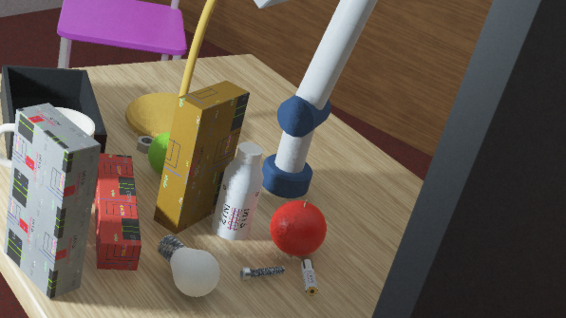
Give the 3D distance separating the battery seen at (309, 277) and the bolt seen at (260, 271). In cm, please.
~5.7 cm
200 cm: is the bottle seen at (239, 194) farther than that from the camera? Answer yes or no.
no
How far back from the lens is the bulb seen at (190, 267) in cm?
~81.6 cm
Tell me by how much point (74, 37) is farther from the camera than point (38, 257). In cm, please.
~177.4 cm
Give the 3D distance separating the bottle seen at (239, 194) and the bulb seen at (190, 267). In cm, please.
~13.2 cm
